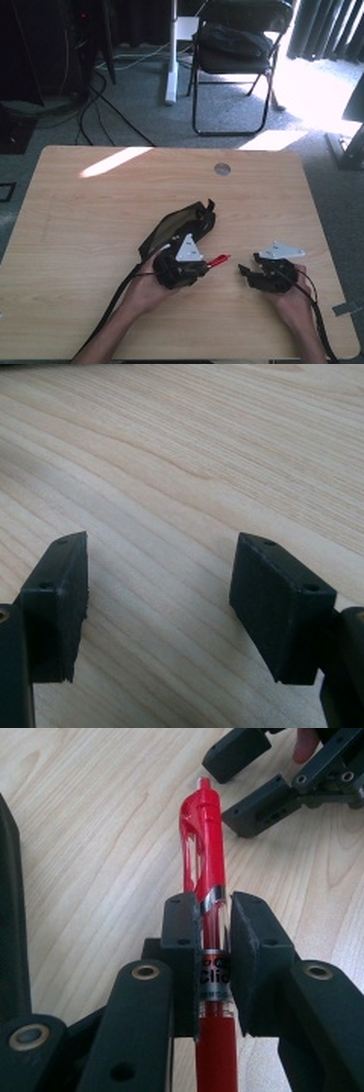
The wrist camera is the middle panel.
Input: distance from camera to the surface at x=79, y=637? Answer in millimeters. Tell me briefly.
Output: Seen from the camera, the surface at x=79, y=637 lies at a depth of 85 mm.
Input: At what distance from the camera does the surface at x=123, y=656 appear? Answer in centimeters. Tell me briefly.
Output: The surface at x=123, y=656 has a depth from the camera of 9.8 cm.
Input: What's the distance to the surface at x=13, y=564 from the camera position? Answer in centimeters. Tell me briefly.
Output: Measured from the camera, the surface at x=13, y=564 is 10.7 cm away.
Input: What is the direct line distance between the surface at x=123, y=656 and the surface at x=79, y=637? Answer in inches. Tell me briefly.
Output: The 3D distance between the surface at x=123, y=656 and the surface at x=79, y=637 comes to 0.7 in.
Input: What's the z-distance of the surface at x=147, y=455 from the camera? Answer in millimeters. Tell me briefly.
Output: Seen from the camera, the surface at x=147, y=455 lies at a depth of 139 mm.
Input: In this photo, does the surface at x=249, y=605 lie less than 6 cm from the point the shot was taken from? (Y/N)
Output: N
